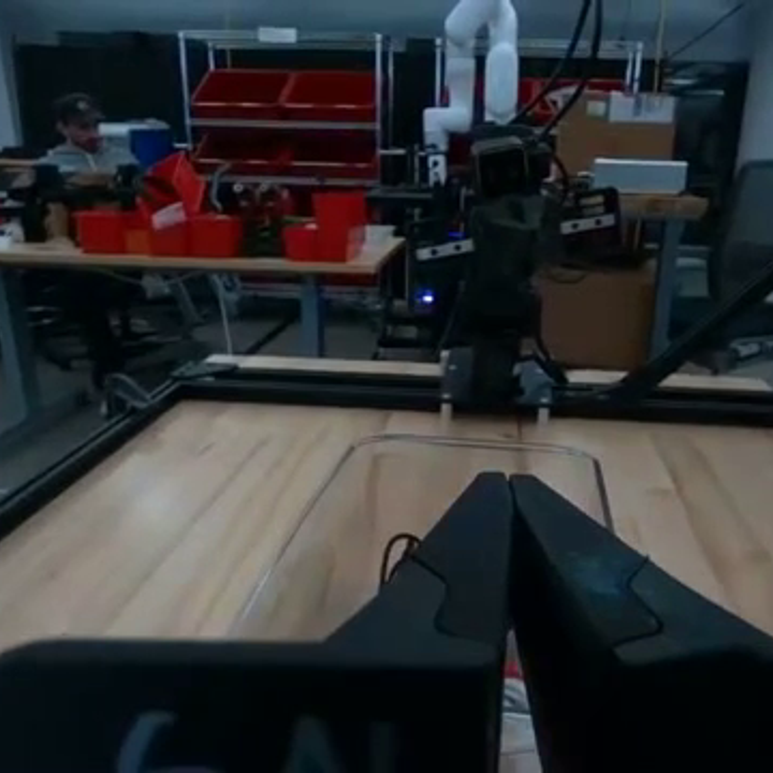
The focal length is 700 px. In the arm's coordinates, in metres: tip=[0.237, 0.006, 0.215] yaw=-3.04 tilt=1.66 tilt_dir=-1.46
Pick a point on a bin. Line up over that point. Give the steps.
Bin: at (299, 546)
Going straight down, the gripper lands: below the image
Offset right in the image: about -0.121 m
Offset up in the image: about 0.368 m
Image right, in the arm's axes = (cos(yaw), sin(yaw)) = (cos(-3.04), sin(-3.04)) = (-0.995, -0.101)
Image up, in the arm's axes = (-sin(yaw), cos(yaw)) = (0.101, -0.995)
Move = offset right * image right + offset up * image up = -0.121 * (-0.995, -0.101) + 0.368 * (0.101, -0.995) = (0.158, -0.354) m
Target = tip + move = (0.237, 0.006) + (0.158, -0.354) = (0.395, -0.348) m
Distance to move = sqrt(0.158^2 + (-0.354)^2) = 0.388 m
Lined up to begin with (within 0.02 m)? 0.388 >= 0.02, so no
